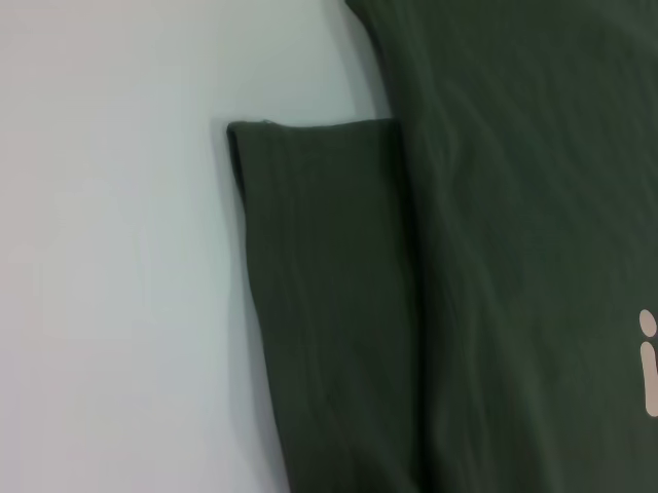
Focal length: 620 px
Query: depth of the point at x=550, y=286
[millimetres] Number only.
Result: 274
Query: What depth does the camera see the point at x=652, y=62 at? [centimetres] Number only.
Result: 41.3
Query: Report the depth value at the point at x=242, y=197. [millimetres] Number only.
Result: 210
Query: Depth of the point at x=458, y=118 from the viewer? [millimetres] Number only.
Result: 282
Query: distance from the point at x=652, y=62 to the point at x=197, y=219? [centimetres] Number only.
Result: 35.2
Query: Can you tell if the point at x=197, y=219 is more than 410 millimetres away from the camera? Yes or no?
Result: No.
